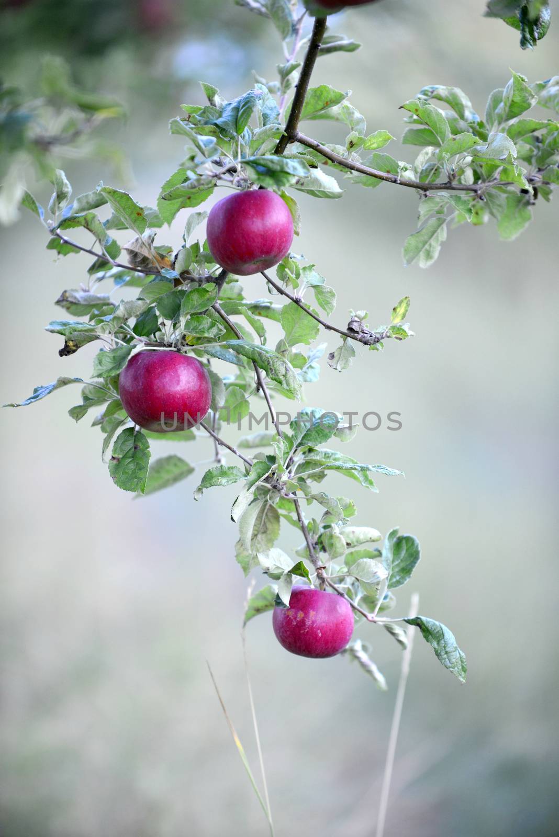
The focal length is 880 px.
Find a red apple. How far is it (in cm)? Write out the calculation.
Position in the image: (165, 390)
Edges: (119, 380), (210, 401)
Apparent span = sqrt((210 - 119)**2 + (401 - 380)**2) = 93 px
Real span ~ 7.0 cm
Depth = focal length * real span / apparent span = 880 * 7.0 / 93 = 66.2 cm
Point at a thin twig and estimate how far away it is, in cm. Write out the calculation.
Position in the image: (389, 174)
Edges: (290, 140), (538, 181)
Apparent span = sqrt((538 - 290)**2 + (181 - 140)**2) = 251 px
Real span ~ 19.3 cm
Depth = focal length * real span / apparent span = 880 * 19.3 / 251 = 67.7 cm
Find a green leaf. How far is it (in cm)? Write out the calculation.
Position in the image: (269, 364)
Edges: (227, 340), (300, 387)
Apparent span = sqrt((300 - 227)**2 + (387 - 340)**2) = 87 px
Real span ~ 6.4 cm
Depth = focal length * real span / apparent span = 880 * 6.4 / 87 = 64.7 cm
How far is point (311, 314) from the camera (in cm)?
71.8
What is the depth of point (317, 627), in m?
0.694
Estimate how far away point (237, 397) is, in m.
0.830
